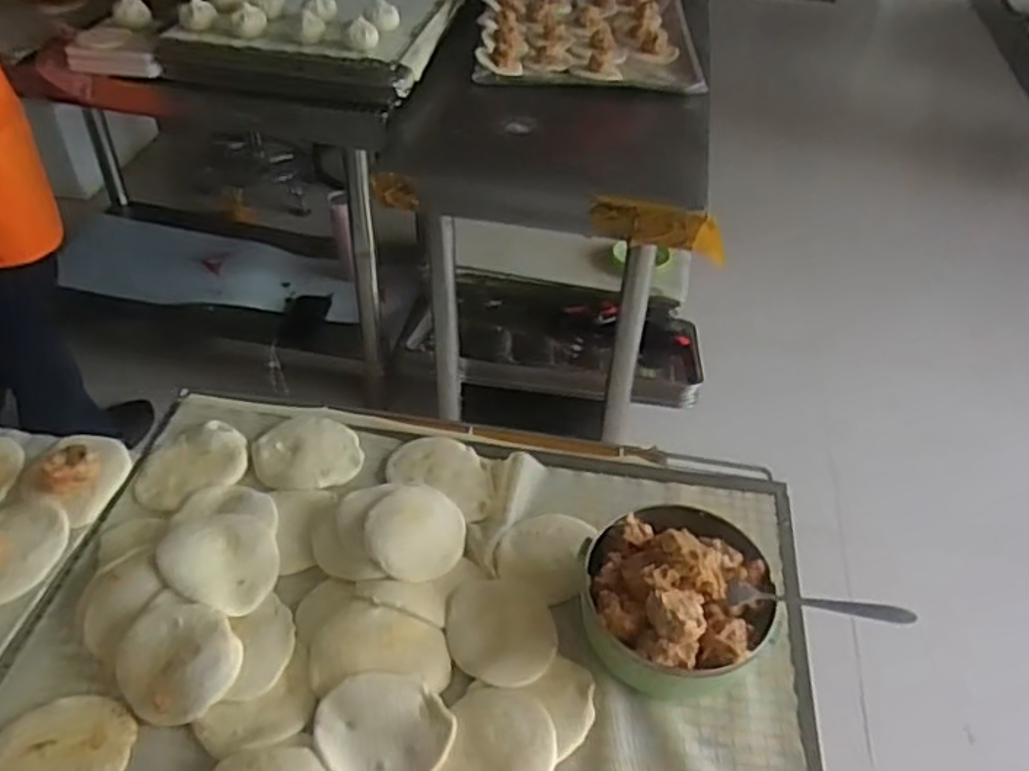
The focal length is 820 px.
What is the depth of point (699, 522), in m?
0.588
